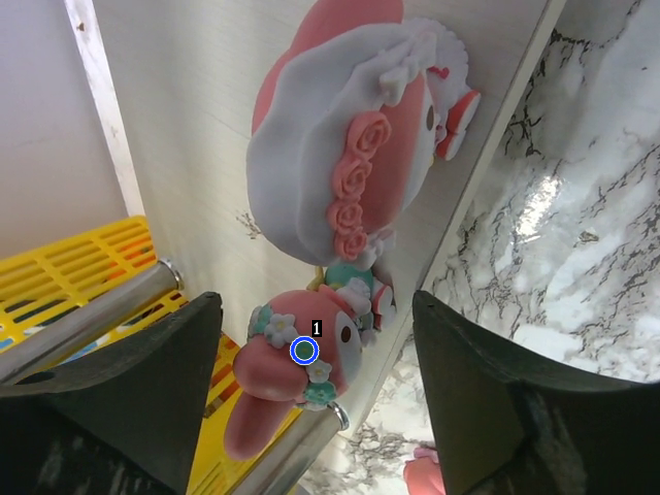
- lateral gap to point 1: Left by 0.3 centimetres
